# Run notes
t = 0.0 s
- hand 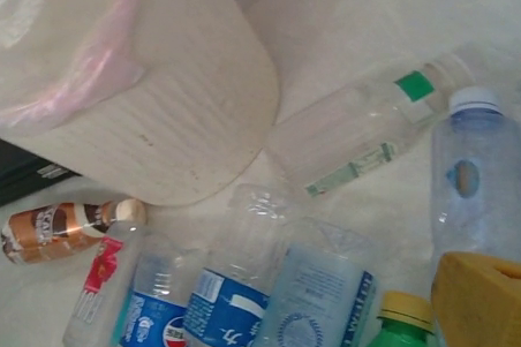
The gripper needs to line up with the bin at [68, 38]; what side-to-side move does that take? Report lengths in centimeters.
left 7.8 centimetres

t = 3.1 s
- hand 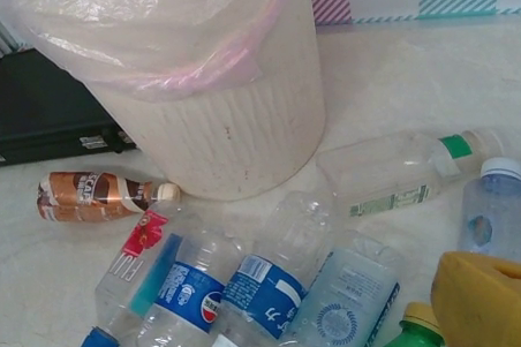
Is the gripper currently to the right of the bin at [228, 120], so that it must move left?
no

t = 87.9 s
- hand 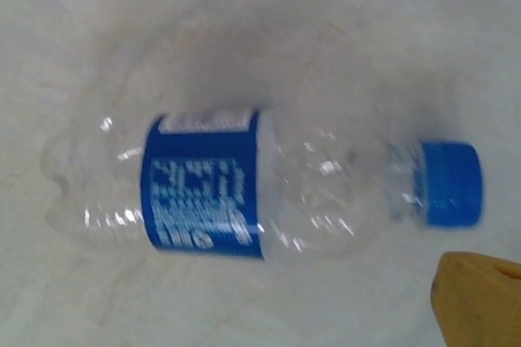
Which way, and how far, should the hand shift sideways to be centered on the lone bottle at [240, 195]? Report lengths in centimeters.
right 1.2 centimetres

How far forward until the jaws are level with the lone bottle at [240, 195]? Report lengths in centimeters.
5.3 centimetres

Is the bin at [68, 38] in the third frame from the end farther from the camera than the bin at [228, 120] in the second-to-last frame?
no

